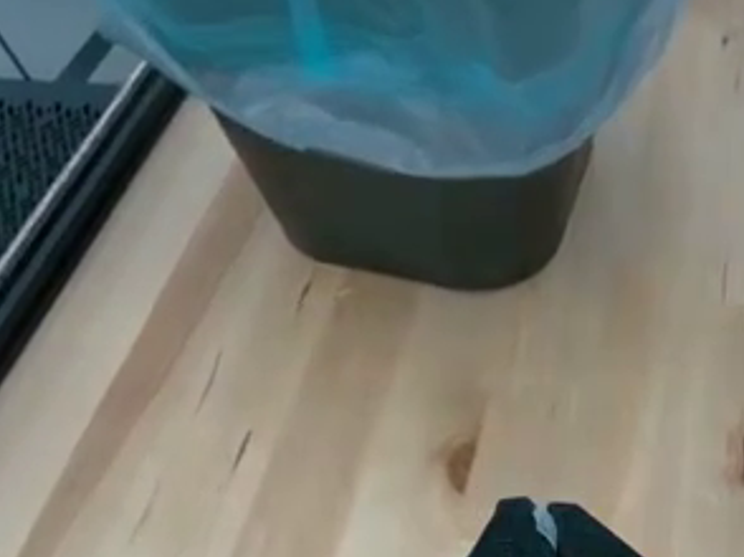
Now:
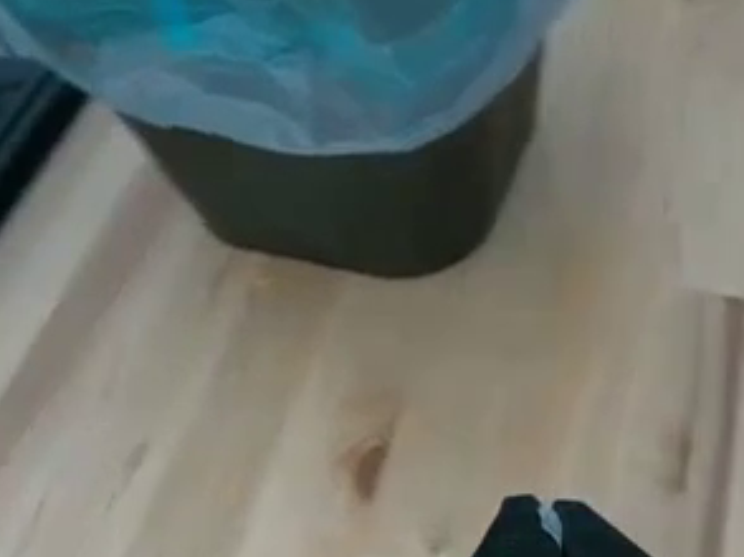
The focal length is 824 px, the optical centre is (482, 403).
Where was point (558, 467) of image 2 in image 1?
[631, 463]
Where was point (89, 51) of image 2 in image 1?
[227, 81]
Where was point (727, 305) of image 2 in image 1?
out of view
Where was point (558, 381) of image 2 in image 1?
[626, 385]
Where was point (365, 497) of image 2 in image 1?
[458, 488]
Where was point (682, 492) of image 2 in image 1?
out of view
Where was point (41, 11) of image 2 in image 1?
[199, 44]
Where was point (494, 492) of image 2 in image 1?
[575, 483]
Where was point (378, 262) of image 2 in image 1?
[457, 275]
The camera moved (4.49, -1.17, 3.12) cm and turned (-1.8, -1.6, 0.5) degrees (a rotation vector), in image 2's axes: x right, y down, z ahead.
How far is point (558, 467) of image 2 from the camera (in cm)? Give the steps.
In image 1: (631, 463)
Lens distortion: small
Corrected for the turn = (631, 463) rotated by (1.8, 1.6, -0.5) degrees = (655, 436)
Disparity in x = 655 − 558 = 97 px
Pixels from centre = 655 − 482 = 173 px
Depth = (focal length × move right − pixels from centre × move ahead) ÷ disparity = (824 × 4.49 − 173 × 3.12) ÷ 97 = (3699.76 − 539.76) ÷ 97 = 3160 ÷ 97 = 32.6 cm
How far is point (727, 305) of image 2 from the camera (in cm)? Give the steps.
In image 1: out of view, so can't triangulate
Depth by eye ≈ 35.6 cm
